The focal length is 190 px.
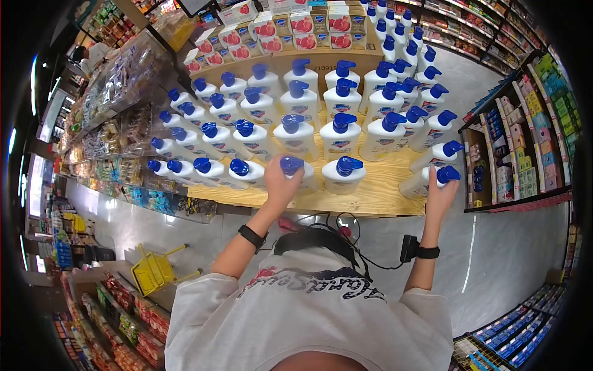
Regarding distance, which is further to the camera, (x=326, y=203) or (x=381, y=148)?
(x=326, y=203)

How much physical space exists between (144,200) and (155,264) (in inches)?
18.86

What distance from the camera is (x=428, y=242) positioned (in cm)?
34.7

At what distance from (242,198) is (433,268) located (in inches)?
24.57

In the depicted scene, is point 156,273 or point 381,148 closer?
point 381,148

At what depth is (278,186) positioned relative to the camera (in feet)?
1.37

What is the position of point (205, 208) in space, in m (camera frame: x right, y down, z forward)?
(-0.526, 0.137, 0.982)

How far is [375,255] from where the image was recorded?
1397 mm

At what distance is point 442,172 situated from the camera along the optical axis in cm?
34.6

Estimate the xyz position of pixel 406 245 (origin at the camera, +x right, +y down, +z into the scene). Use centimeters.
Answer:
(26.9, 15.4, 40.3)

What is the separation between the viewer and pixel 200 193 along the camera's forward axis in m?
0.70

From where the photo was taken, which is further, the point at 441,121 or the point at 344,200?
the point at 344,200

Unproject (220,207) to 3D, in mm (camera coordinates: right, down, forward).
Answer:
(-432, 132, 996)

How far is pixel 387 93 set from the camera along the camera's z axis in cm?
41.0

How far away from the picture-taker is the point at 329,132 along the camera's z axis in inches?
17.65

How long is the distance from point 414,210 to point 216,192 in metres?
0.73

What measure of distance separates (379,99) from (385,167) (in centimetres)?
24.8

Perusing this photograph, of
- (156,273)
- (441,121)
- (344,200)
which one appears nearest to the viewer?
(441,121)

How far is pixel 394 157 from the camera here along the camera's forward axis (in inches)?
23.68

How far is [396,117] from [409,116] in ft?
0.25

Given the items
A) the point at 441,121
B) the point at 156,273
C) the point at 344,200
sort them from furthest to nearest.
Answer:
1. the point at 156,273
2. the point at 344,200
3. the point at 441,121

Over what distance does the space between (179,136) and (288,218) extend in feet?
3.52

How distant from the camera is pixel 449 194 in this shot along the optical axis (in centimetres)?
33.5
